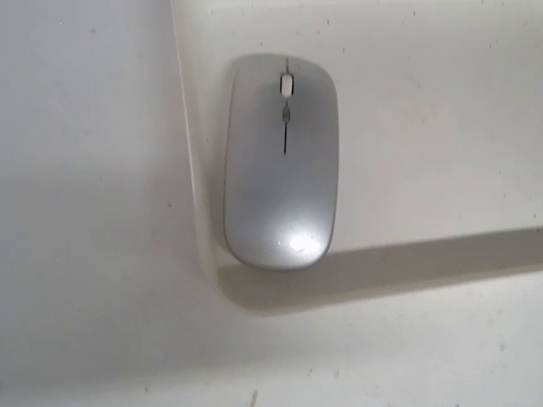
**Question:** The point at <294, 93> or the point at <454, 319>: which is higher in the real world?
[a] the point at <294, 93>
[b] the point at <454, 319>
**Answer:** a

